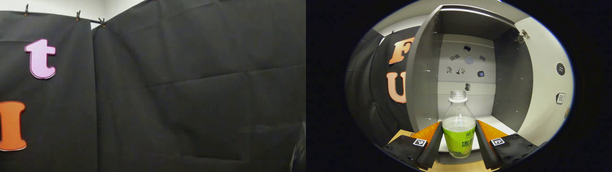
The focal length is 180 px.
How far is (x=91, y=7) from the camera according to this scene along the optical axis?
1617 mm

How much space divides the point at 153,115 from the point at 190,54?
38.0cm

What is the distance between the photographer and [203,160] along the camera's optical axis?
2.227 feet

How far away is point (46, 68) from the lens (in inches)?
34.31

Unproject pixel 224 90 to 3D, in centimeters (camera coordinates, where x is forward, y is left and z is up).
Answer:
(68.7, -29.9, -1.2)

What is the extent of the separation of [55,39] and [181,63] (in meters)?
0.770

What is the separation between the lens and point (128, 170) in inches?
35.62

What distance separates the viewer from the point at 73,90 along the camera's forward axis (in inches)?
38.86

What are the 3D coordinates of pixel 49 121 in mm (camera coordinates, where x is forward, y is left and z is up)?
(833, 568, -225)

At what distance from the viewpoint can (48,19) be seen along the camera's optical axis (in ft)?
3.088

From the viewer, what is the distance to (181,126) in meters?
0.771

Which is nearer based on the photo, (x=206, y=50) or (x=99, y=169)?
(x=206, y=50)

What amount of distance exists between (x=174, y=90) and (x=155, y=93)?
11.5 centimetres

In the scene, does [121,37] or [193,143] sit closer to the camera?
[193,143]

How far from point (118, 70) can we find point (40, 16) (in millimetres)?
661

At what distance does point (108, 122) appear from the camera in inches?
41.28

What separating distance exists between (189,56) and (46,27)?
0.865 m

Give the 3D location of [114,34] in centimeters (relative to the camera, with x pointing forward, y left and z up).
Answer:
(113.5, 23.5, 39.9)

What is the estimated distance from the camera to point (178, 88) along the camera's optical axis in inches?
31.76

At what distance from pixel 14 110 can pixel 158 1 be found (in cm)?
105.9

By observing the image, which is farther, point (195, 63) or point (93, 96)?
point (93, 96)
